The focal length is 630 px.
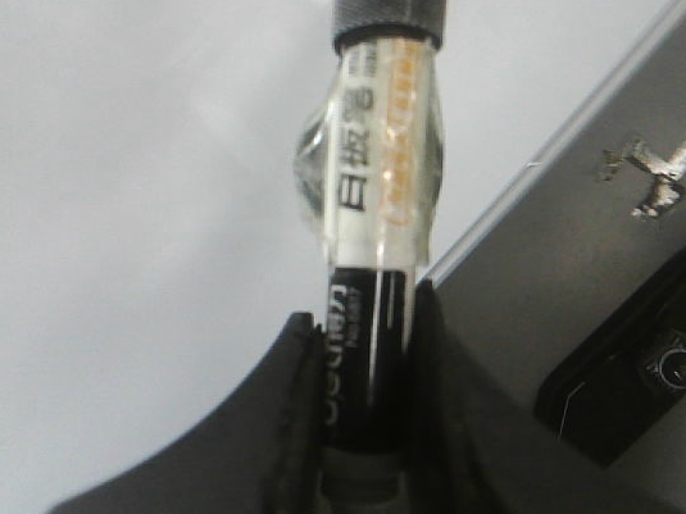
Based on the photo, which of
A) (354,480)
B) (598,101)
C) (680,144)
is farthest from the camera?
(680,144)

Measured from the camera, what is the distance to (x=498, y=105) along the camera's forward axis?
30.4 cm

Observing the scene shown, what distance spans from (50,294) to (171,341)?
0.064m

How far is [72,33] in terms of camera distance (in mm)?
187

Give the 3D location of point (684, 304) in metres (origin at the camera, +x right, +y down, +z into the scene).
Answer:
(0.467, 0.065, 0.856)

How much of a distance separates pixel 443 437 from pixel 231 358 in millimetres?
252

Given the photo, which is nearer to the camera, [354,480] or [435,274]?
[354,480]

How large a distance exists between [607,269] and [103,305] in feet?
2.910

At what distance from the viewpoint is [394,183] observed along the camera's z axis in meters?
0.104

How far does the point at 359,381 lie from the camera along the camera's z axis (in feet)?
0.346

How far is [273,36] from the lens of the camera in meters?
0.220

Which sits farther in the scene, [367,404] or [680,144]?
[680,144]

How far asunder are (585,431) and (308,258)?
0.705m

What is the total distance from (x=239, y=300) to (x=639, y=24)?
253 millimetres

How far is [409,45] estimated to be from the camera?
103 mm

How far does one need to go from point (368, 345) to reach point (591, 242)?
0.965m

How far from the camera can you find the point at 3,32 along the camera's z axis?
17.7 centimetres

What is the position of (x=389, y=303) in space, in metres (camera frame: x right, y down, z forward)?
(0.008, 0.008, 0.105)

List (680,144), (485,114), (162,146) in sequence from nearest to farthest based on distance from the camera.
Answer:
(162,146)
(485,114)
(680,144)

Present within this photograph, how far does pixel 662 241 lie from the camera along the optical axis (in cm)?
96.1

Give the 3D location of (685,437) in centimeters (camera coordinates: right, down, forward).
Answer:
(39.1, 20.6, 72.6)

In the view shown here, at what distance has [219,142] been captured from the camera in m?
0.237

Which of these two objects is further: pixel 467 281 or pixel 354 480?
pixel 467 281
